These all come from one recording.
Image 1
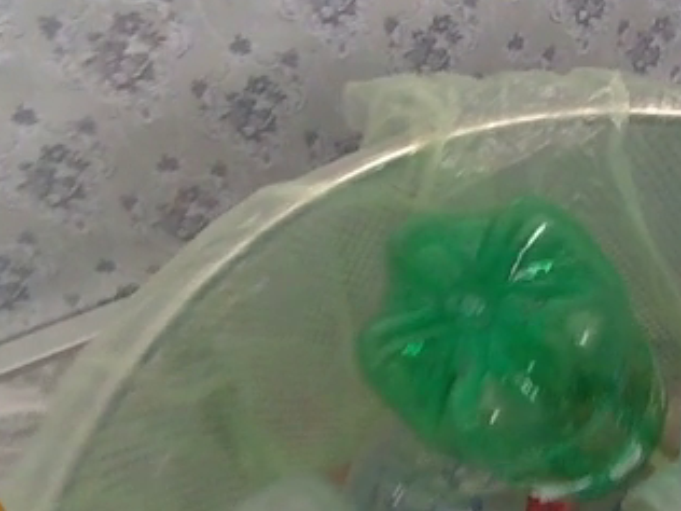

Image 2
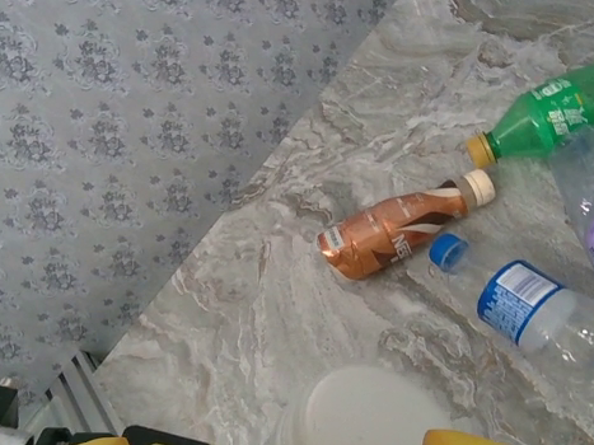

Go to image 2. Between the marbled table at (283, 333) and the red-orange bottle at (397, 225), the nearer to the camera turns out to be the red-orange bottle.
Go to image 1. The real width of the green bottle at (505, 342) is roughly 5.9 centimeters.
